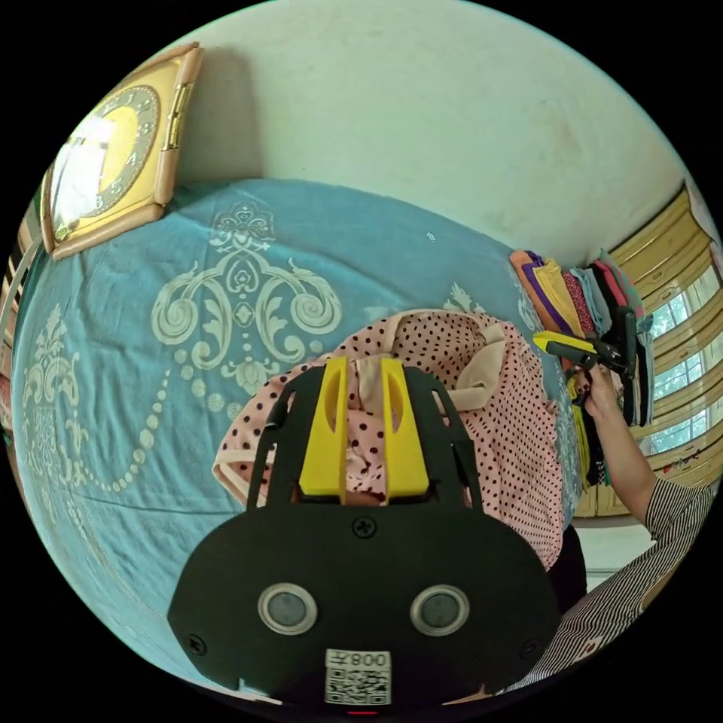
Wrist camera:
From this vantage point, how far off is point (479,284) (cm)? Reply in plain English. The depth at point (479,284) is 45.3 cm.
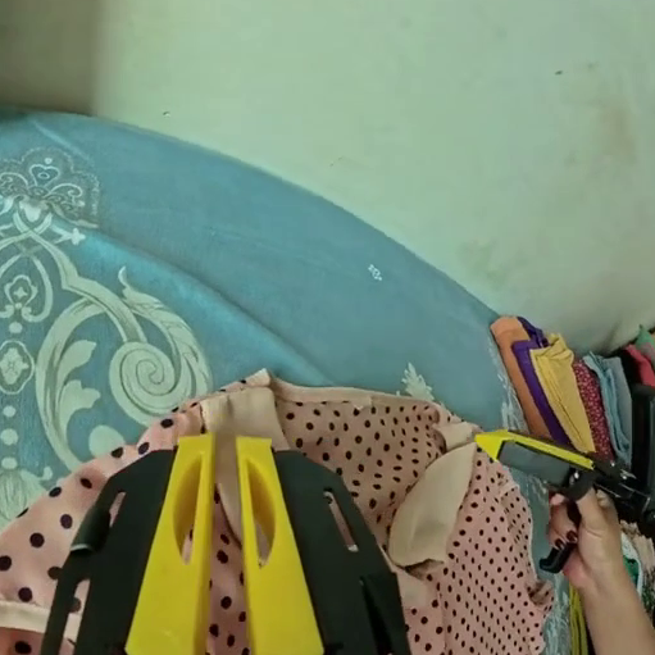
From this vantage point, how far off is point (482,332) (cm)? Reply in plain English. The depth at point (482,332) is 75.3 cm.
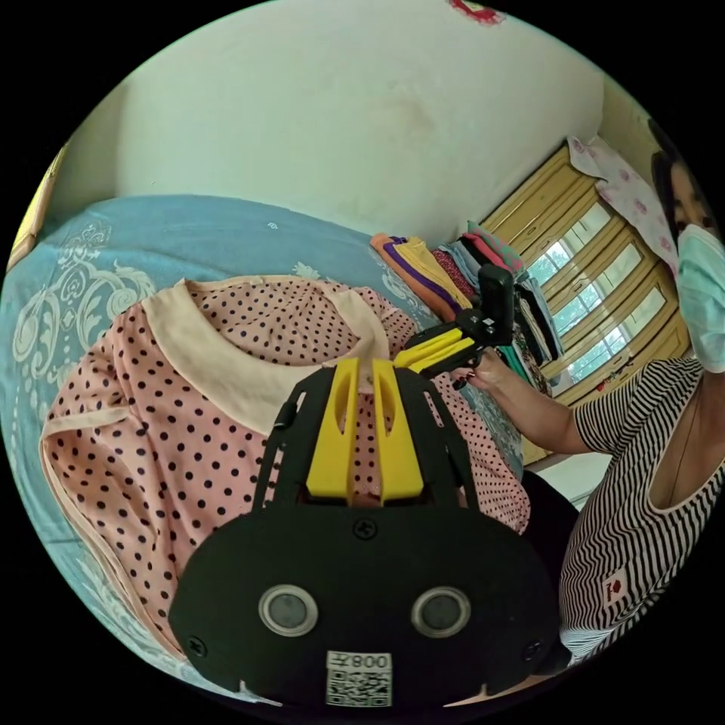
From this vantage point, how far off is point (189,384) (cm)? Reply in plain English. The depth at point (189,384) is 15.4 cm.
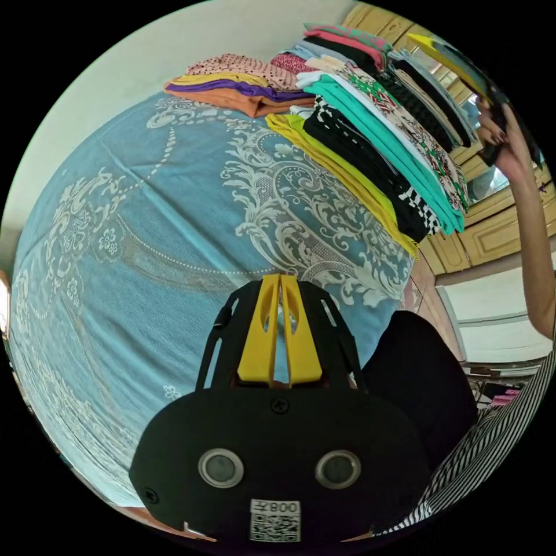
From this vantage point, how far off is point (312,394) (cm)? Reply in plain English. The depth at point (312,394) is 5.0 cm.
